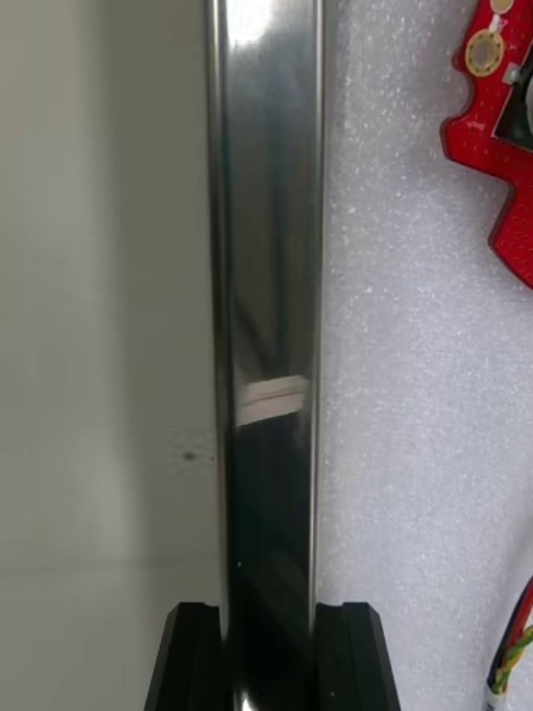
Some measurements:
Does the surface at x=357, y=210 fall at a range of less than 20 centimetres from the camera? Yes
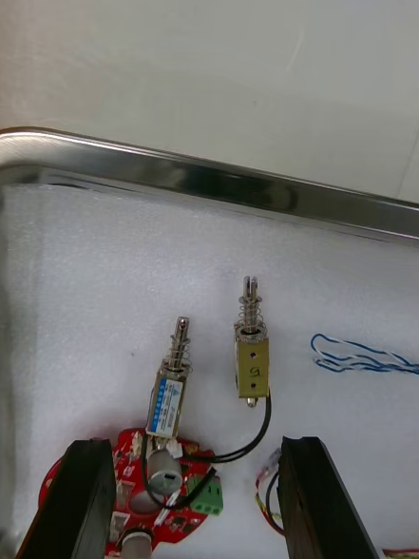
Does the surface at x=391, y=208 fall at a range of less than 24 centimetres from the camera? Yes
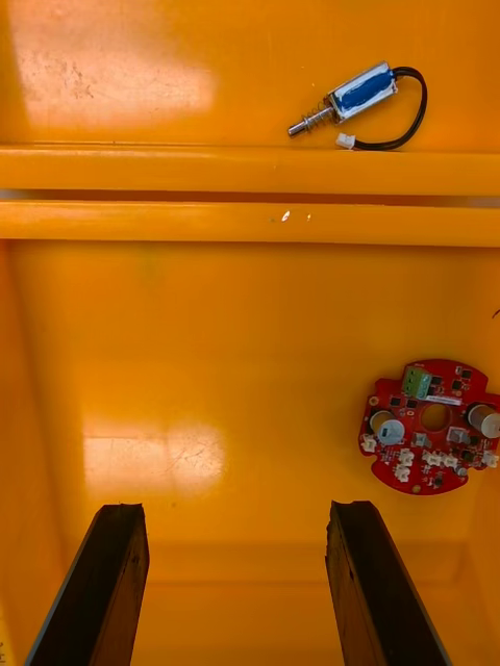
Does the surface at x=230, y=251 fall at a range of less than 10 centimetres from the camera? No
